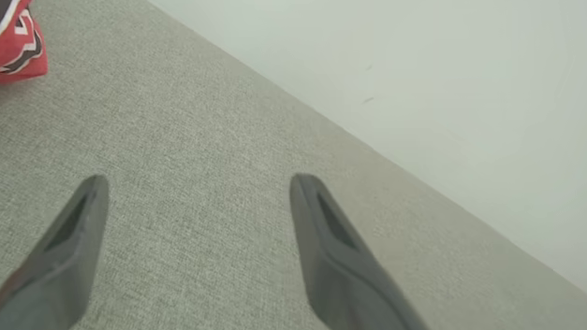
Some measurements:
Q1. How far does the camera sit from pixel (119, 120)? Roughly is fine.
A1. 252 mm

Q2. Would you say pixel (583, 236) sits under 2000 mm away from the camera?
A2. yes

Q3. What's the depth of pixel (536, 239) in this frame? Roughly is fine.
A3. 826 mm

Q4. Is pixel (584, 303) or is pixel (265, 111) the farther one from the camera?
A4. pixel (584, 303)

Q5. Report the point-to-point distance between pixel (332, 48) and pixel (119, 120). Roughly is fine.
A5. 428 mm

